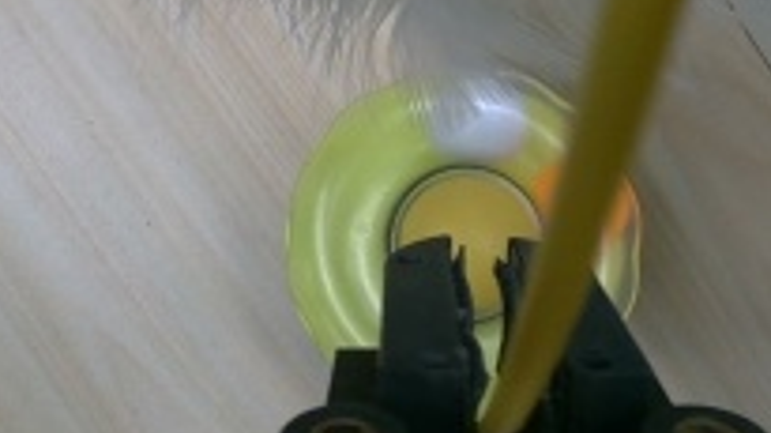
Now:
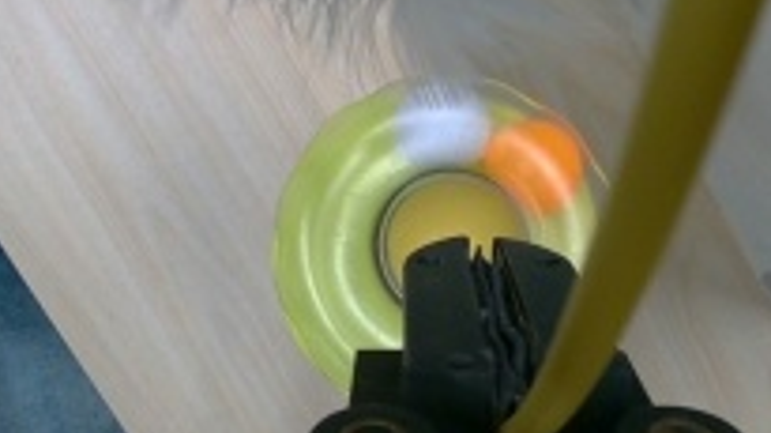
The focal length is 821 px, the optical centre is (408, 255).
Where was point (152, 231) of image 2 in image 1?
[104, 364]
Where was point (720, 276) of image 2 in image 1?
out of view
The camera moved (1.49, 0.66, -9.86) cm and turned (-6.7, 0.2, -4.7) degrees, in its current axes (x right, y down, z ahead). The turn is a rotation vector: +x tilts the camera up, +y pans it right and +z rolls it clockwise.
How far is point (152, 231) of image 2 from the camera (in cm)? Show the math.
Match in image 1: (104, 364)
Lens distortion: small
Without the rotation = (104, 364) rotated by (6.7, -0.2, 4.7) degrees = (99, 242)
Parallax in x = 99 - 152 = -53 px
Pixels from centre = 99 - 408 = -309 px
Depth = (focal length × move right - pixels from centre × move ahead) / parallax = (821 × 1.49 - (-309) × (-9.86)) / (-53) = (1223.29 - 3046.74) / (-53) = -1823.45 / (-53) = 34.4 cm
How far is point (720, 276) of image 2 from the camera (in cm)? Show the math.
Match in image 1: out of view, so can't triangulate
Depth ≈ 34.9 cm
